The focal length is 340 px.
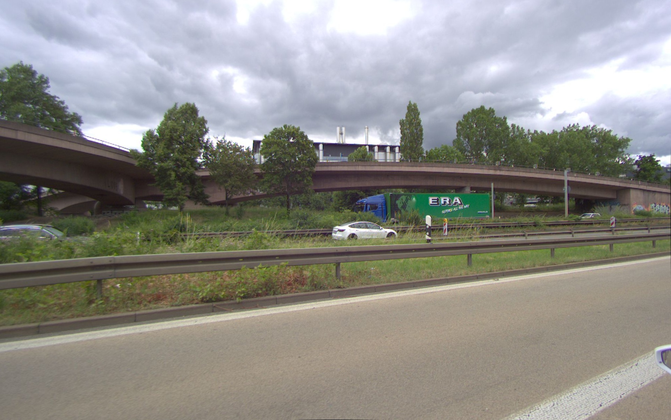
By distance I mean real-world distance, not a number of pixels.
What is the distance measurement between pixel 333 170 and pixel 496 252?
4047 centimetres

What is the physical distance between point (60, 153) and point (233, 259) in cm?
3750

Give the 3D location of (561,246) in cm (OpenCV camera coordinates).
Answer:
(828, 121, 1277)

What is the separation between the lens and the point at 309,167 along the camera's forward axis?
1668 inches

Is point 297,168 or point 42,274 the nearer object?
point 42,274

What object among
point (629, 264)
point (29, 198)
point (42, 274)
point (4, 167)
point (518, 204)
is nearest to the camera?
point (42, 274)

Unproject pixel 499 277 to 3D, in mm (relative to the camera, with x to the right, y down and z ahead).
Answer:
(3813, 1466, 8142)

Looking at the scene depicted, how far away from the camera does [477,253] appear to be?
36.0 ft

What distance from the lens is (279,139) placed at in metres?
40.9

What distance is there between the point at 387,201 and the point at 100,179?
3420 centimetres

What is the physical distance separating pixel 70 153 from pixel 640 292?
42379 millimetres

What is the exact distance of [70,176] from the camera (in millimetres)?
35807

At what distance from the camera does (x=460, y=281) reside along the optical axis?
752cm

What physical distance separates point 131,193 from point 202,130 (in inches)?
893

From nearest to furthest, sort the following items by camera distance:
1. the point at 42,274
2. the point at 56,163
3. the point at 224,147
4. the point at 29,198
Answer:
the point at 42,274
the point at 56,163
the point at 224,147
the point at 29,198

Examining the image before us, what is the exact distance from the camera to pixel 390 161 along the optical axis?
4817cm

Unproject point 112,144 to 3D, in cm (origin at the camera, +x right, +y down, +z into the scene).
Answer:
(-2394, -691, 3650)

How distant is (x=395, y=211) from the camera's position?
1147 inches

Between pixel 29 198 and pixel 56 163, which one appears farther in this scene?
pixel 29 198

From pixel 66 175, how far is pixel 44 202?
22063 mm

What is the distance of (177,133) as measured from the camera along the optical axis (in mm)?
38459

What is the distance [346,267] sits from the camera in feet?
25.7

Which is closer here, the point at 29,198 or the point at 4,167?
the point at 4,167
